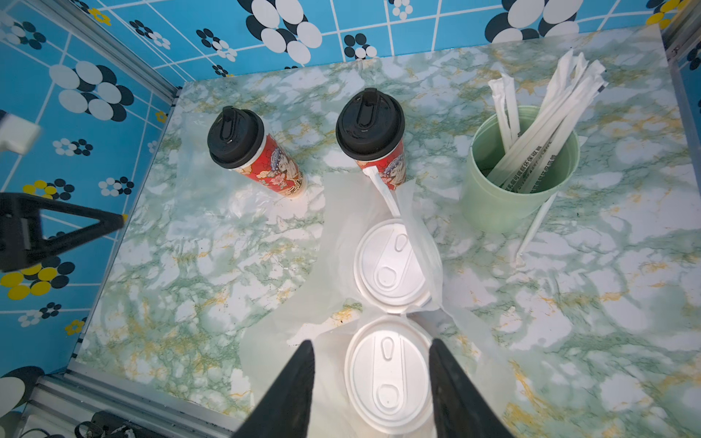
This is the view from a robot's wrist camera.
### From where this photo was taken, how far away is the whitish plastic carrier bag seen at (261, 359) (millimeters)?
Estimated at 418mm.

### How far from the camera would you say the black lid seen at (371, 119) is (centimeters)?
It's 29.5cm away.

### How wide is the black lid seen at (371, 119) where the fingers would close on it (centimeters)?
Looks like 8.0cm.

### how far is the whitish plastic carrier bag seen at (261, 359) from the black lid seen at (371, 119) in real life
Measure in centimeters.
The distance is about 40.5cm.

